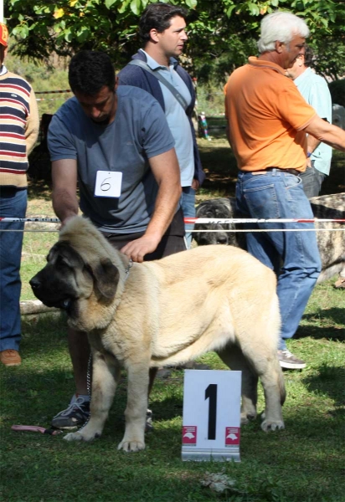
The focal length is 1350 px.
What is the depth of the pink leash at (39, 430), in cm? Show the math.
Opposite edges: (11, 427), (61, 432)
Actual span ~ 29.8 cm
Span in pixels = sqrt((61 - 11)**2 + (432 - 427)**2) = 50 px
Distance = focal length * actual span / span in pixels = 1350 * 29.8 / 50 = 804.6 cm
